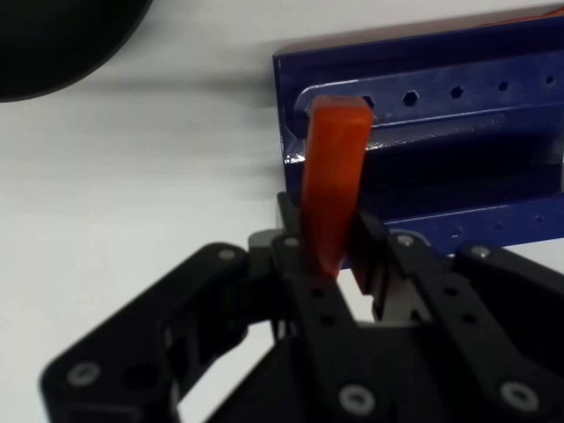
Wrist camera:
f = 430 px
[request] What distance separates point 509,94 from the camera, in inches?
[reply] I'd estimate 10.0 inches.
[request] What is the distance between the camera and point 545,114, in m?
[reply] That's 0.300 metres.
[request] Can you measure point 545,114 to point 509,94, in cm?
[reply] Just about 6.6 centimetres.
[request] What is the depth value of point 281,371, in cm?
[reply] Depth: 8.3 centimetres.
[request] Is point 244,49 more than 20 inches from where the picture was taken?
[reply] No.
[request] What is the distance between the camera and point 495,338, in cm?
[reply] 8.5 centimetres from the camera.
